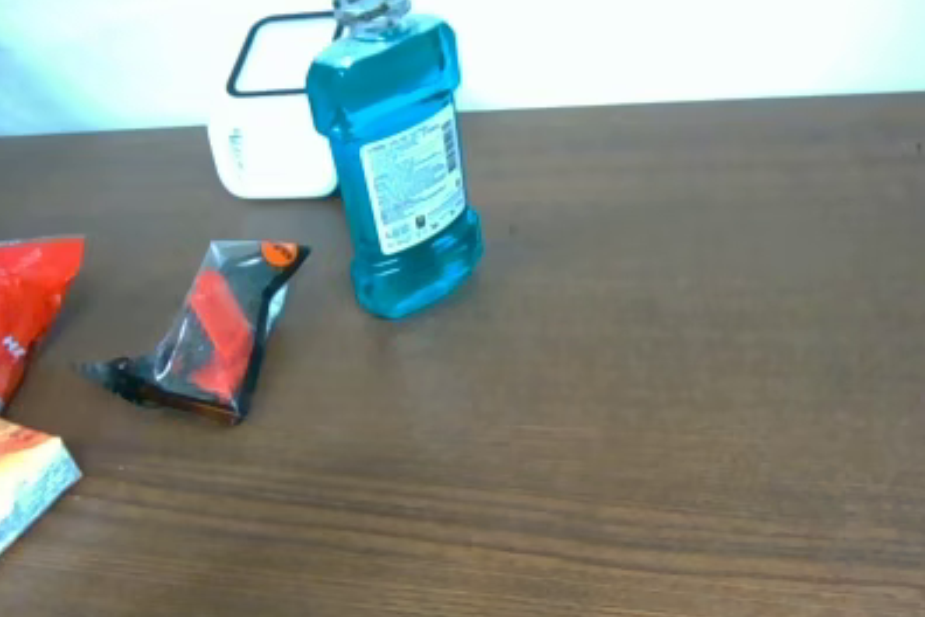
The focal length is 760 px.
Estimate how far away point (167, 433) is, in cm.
36.0
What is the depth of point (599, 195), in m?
0.479
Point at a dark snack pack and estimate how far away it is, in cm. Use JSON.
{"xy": [195, 377], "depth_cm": 35.4}
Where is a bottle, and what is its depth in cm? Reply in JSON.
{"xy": [386, 73], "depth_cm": 33.1}
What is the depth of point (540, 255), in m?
0.434
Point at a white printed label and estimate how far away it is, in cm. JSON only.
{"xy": [412, 162], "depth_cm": 36.1}
